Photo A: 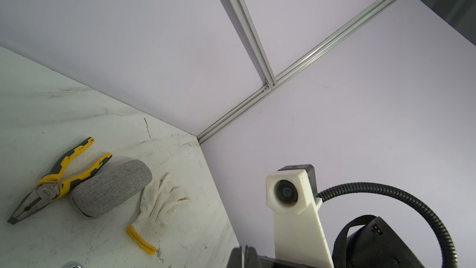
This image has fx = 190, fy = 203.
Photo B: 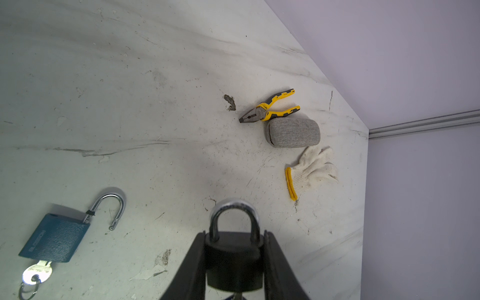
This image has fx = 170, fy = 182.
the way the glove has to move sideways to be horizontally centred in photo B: left.
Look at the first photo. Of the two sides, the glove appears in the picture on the left.
